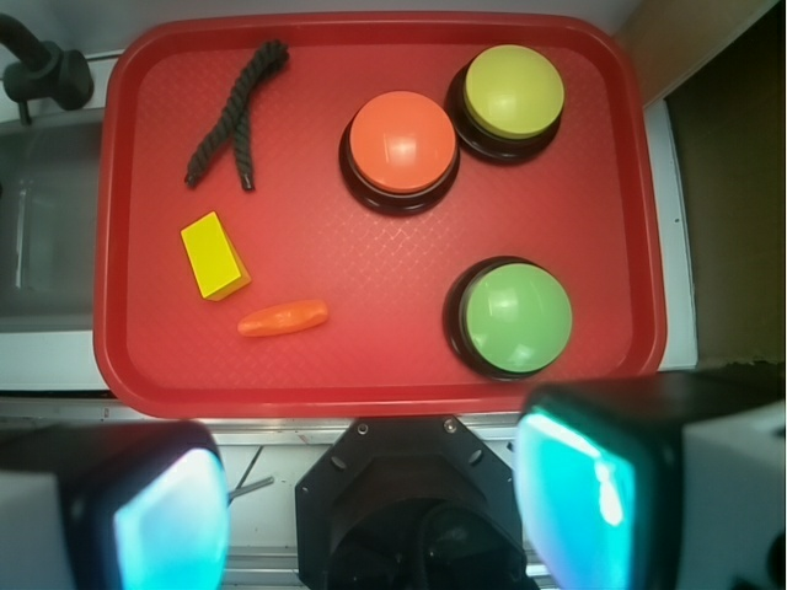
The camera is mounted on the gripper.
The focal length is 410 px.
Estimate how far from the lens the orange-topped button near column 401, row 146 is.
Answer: 26.5cm
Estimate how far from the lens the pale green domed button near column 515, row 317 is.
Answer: 25.3cm
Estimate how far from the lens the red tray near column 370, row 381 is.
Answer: 28.6cm
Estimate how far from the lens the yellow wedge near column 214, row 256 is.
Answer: 27.8cm
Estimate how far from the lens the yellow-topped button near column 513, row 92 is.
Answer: 27.1cm
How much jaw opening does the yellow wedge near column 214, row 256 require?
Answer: 3.3cm
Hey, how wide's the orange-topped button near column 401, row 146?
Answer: 7.2cm
